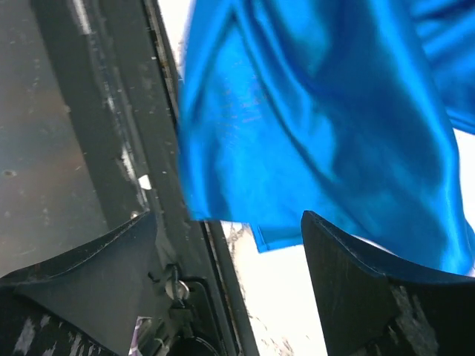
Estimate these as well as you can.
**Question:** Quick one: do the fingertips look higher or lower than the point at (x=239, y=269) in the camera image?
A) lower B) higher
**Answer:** B)

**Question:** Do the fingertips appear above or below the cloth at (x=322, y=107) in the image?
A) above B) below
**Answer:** B)

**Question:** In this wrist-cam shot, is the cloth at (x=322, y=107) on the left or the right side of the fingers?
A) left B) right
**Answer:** B)

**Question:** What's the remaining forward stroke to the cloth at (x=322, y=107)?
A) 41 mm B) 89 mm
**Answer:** B)

